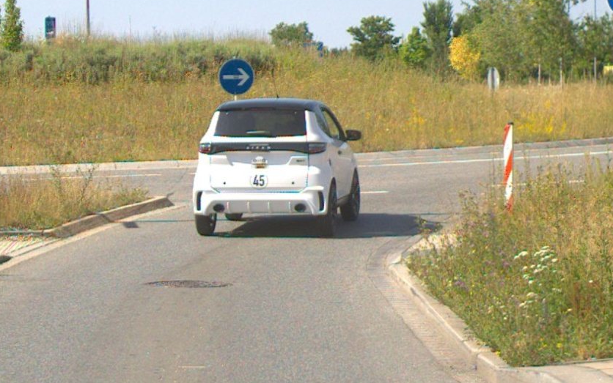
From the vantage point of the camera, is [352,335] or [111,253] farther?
[111,253]

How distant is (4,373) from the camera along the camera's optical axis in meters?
15.2

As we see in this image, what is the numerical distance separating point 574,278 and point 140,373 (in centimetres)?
298

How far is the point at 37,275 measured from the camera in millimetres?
22316

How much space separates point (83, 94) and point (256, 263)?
20.4 meters

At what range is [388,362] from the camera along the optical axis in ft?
52.5

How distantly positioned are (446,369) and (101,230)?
12.3 meters

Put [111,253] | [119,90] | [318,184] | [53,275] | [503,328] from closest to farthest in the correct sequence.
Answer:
[503,328]
[53,275]
[111,253]
[318,184]
[119,90]

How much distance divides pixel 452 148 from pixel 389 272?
61.1 ft

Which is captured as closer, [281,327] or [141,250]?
[281,327]

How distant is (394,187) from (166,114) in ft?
33.9

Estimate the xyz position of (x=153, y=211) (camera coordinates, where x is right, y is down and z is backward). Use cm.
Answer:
(-181, 23, -2973)

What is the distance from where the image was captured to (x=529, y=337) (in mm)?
15090

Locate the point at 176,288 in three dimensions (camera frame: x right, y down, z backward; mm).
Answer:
(-1088, 813, -21016)

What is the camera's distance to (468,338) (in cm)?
1747

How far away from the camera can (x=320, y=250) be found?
25.2 metres

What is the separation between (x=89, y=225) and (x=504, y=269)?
34.2 ft

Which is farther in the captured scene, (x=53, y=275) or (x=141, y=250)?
(x=141, y=250)

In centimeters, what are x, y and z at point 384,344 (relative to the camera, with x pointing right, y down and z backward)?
(53, 104, -1717)

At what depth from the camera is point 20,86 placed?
43937 millimetres

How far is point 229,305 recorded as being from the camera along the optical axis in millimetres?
19726

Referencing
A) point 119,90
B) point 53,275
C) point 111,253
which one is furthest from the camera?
point 119,90

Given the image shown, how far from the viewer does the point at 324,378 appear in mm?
14990
